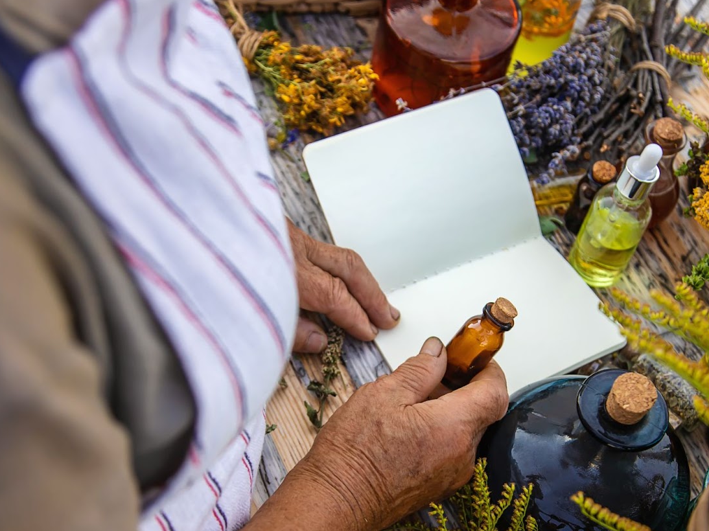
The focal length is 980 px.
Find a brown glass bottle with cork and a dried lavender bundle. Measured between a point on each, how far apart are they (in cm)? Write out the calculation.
Brown glass bottle with cork: at (667, 175), depth ≈ 68.4 cm
Dried lavender bundle: at (557, 100), depth ≈ 71.9 cm
Offset across the image ≈ 9.1 cm
Depth offset = 71.9 − 68.4 = 3.5 cm
Straight-line distance = √(offset across the image² + depth offset²) = √(9.1² + 3.5²) = 9.7 cm
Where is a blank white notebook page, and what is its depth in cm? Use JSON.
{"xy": [457, 233], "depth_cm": 70.5}
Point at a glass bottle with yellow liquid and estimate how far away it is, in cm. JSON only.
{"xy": [616, 221], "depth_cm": 65.8}
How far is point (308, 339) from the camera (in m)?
0.648
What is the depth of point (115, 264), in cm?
38.1
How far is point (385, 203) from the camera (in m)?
0.700
